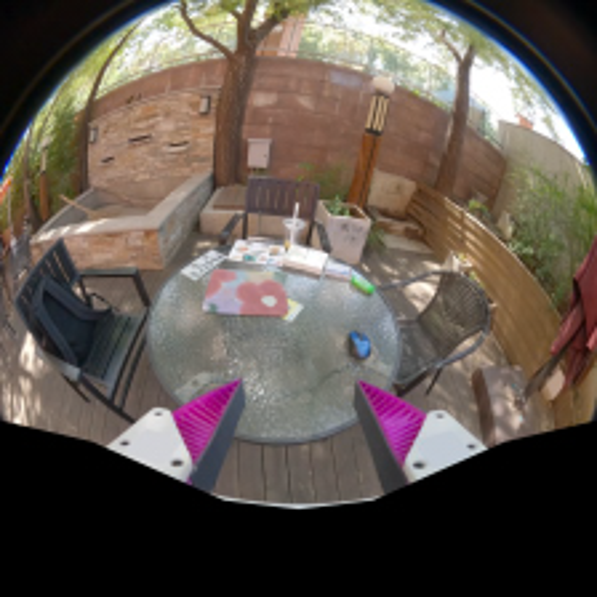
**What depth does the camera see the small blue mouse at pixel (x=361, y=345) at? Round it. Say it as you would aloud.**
fifty-nine centimetres

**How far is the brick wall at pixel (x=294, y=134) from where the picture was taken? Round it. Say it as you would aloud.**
two hundred eighty-three centimetres

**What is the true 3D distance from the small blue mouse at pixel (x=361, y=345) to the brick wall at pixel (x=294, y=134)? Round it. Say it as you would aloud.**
three hundred thirty-eight centimetres

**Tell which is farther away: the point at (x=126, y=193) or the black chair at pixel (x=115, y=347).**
the point at (x=126, y=193)

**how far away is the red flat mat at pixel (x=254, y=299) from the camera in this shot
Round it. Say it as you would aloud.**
seventy centimetres

